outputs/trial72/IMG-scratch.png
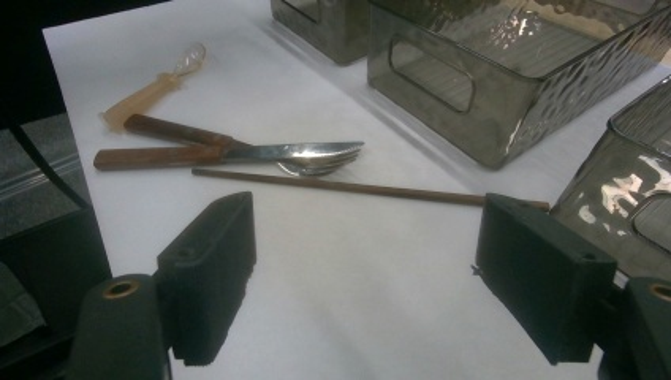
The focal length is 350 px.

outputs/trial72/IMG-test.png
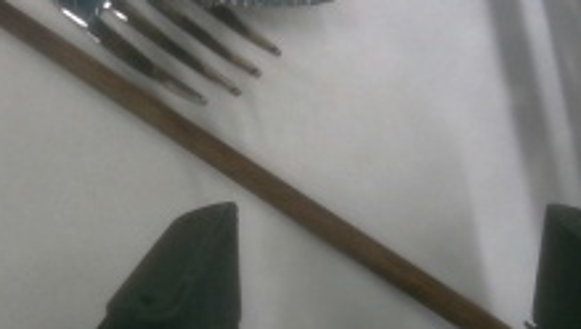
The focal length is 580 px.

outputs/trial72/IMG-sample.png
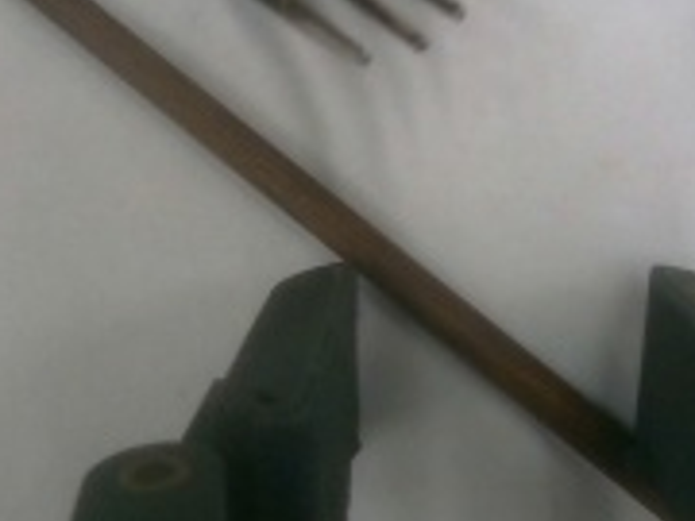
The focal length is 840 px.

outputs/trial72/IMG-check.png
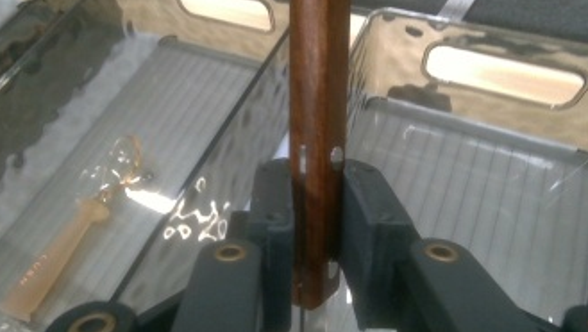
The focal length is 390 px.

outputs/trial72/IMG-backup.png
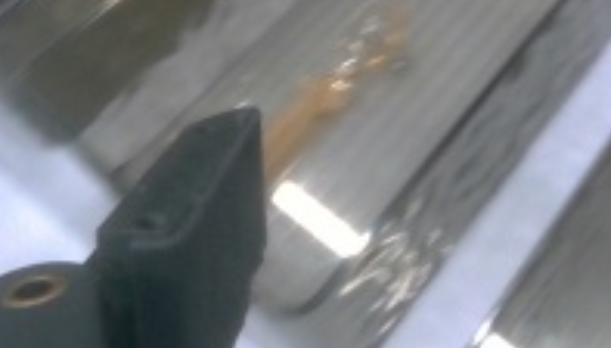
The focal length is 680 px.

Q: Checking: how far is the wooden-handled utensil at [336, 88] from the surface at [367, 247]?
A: ~13.6 cm
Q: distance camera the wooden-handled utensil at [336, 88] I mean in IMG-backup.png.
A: ~31.8 cm
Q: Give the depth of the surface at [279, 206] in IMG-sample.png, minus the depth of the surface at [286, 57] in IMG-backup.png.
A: -22.8 cm
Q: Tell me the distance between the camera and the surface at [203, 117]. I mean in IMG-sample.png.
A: ~10.9 cm
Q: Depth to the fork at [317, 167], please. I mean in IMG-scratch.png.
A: ~25.5 cm
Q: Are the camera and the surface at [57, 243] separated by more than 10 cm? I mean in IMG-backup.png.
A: Yes
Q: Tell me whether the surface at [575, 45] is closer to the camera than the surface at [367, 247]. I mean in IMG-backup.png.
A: No
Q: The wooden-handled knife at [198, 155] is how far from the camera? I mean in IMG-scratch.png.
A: ~25.8 cm
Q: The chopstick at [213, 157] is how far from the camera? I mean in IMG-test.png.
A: ~12.5 cm
